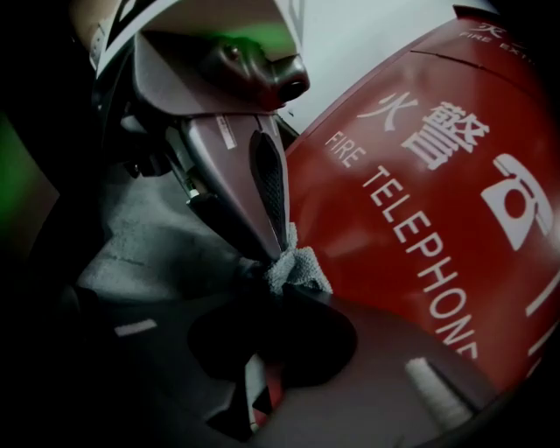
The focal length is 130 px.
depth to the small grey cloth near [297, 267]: 0.09 m
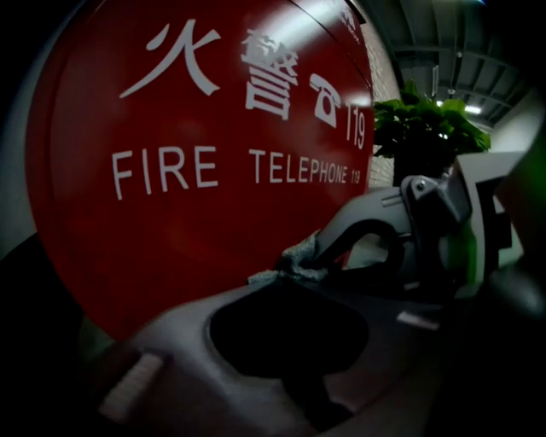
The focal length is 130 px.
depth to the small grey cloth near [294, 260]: 0.10 m
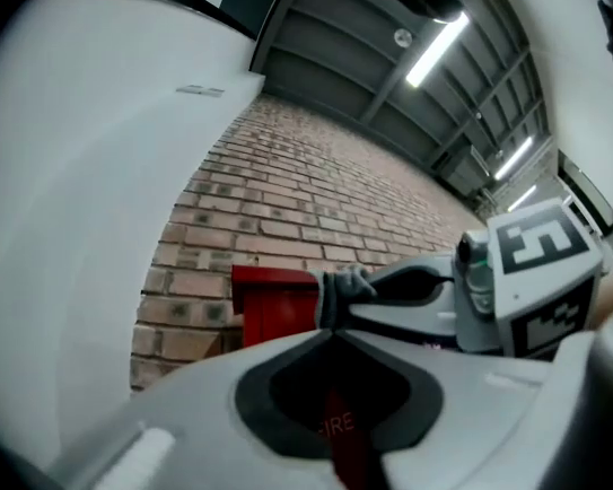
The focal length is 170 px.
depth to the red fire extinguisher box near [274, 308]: 0.16 m
